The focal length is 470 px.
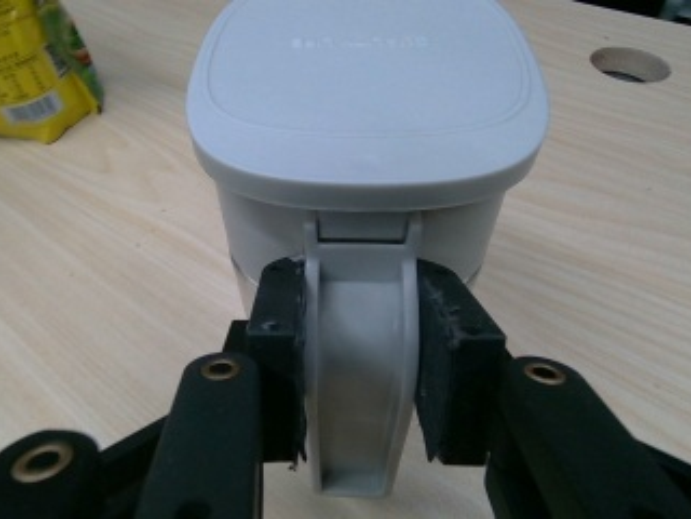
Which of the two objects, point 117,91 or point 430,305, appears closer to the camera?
point 430,305

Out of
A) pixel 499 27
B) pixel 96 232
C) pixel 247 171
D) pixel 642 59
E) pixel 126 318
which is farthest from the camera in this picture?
pixel 642 59

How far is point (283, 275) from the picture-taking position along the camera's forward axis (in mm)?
86

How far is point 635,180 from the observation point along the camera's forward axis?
0.259 meters

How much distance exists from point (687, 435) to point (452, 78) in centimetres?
16.0

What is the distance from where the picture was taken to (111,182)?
244 mm

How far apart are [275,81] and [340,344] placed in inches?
1.97

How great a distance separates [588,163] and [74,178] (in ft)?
0.924

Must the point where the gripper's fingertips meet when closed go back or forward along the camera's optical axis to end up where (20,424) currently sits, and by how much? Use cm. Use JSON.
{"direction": "forward", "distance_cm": 4.7}

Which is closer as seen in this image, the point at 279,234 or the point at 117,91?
the point at 279,234

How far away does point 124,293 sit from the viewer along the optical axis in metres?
0.199

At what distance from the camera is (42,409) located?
0.164 meters

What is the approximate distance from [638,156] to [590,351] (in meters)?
0.139

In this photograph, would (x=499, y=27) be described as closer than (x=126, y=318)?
Yes

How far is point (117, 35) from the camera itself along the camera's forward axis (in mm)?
354

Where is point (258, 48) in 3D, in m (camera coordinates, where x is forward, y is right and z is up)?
(0.092, -0.017, 0.042)

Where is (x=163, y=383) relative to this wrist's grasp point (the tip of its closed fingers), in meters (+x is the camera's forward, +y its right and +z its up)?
(0.061, -0.069, -0.041)

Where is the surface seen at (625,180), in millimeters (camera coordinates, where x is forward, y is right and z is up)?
(258, 147, 42)

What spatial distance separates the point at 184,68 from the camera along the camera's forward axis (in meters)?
0.324

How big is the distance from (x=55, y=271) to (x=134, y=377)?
72mm

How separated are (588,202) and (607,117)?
0.083m

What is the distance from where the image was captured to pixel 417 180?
7.5cm

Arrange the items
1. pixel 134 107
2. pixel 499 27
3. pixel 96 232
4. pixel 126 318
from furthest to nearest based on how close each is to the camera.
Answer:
pixel 134 107, pixel 96 232, pixel 126 318, pixel 499 27

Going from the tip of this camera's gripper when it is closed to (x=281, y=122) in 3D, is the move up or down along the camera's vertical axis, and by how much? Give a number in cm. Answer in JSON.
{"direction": "up", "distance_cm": 3.0}

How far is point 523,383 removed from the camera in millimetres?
67

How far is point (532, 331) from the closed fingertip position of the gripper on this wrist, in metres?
0.114

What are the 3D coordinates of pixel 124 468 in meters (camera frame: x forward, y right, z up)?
(0.061, -0.030, -0.028)
